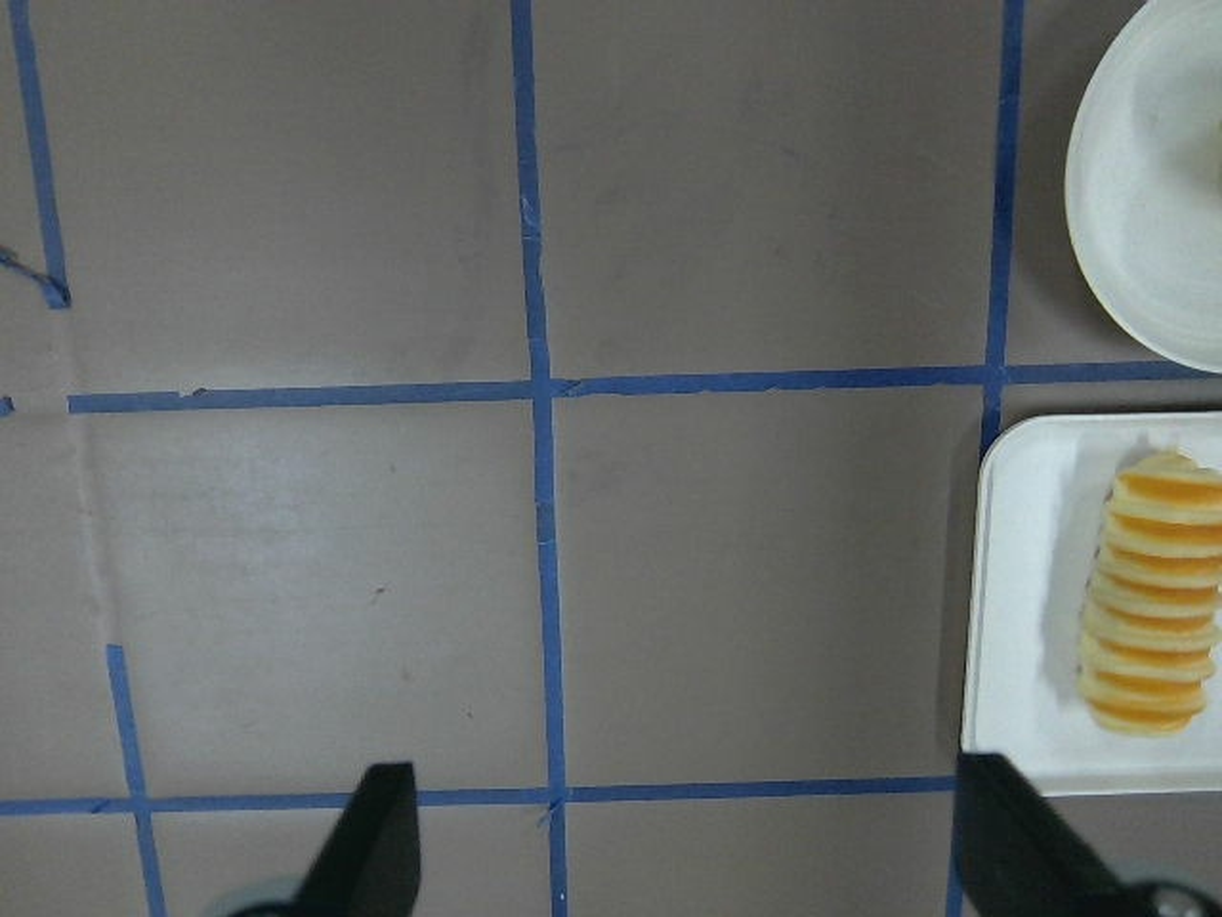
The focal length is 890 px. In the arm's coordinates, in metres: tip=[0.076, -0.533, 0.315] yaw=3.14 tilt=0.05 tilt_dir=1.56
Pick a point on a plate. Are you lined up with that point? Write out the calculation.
Plate: pixel (1142, 172)
Spot straight below the gripper: (638, 473)
Error right in the picture ≈ 0.253 m
Error up in the picture ≈ 0.148 m
Picture right, in the arm's axes = (cos(yaw), sin(yaw)) = (cos(3.14), sin(3.14)) = (-1.000, 0.002)
Picture up, in the arm's axes = (-sin(yaw), cos(yaw)) = (-0.002, -1.000)
Move = error right × picture right + error up × picture up = 0.253 × (-1.000, 0.002) + 0.148 × (-0.002, -1.000) = (-0.253, -0.147) m
New position = tip + move = (0.076, -0.533) + (-0.253, -0.147) = (-0.177, -0.680) m
Length of the move = √((-0.253)² + (-0.147)²) = 0.293 m
Lined up (within 0.02 m)? 0.293 ≥ 0.02, so no
